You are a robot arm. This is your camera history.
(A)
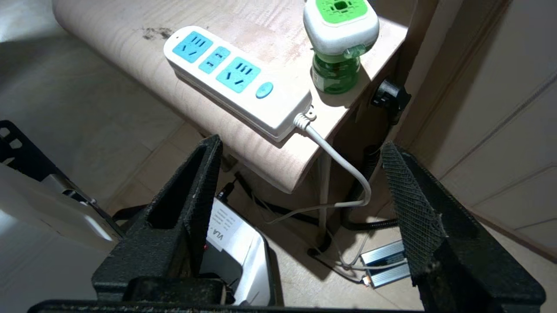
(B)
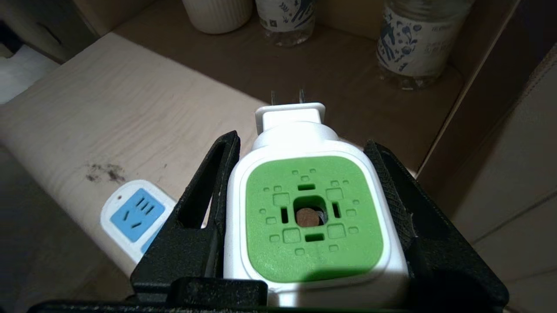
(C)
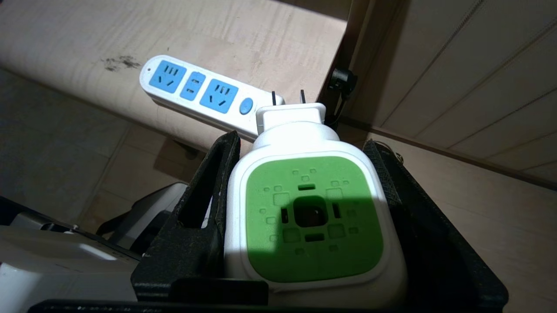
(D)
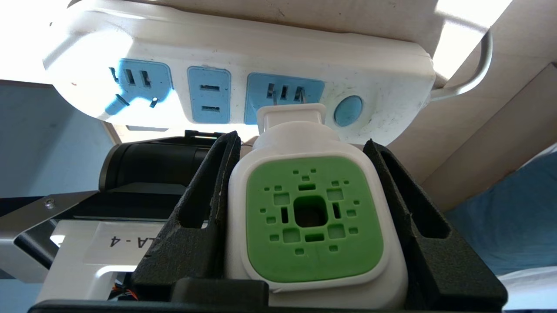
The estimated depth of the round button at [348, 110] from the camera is 181 millimetres.
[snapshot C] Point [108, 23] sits 395 millimetres from the camera.
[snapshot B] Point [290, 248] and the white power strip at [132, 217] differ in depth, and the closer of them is point [290, 248].
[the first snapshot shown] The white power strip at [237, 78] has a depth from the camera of 278 millimetres.
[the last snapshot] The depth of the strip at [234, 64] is 153 millimetres.
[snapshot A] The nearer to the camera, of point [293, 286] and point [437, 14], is point [437, 14].
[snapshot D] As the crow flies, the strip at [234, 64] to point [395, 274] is 125 millimetres.
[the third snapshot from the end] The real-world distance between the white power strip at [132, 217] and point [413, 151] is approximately 253 millimetres.
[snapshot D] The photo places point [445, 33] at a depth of 177 millimetres.
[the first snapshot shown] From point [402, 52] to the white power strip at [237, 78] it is 191 millimetres.
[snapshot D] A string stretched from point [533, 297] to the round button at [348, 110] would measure 1619 millimetres.
